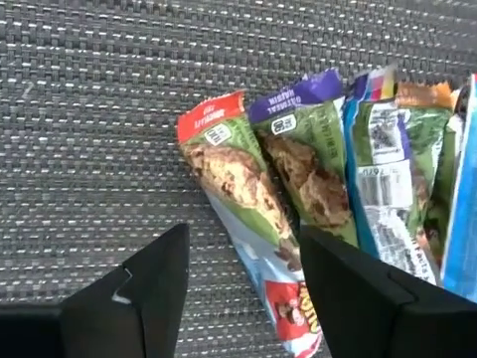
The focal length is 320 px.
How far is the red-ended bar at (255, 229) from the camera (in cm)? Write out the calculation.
True span ≈ 2.9 cm
Edges: (232, 239), (292, 215)
Apparent span = sqrt((292 - 232)^2 + (239 - 215)^2) = 65 px
Depth = focal length * true span / apparent span = 320 * 2.9 / 65 = 14.3 cm
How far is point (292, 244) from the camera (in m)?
0.136
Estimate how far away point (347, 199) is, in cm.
13.6
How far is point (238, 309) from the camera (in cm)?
16.8
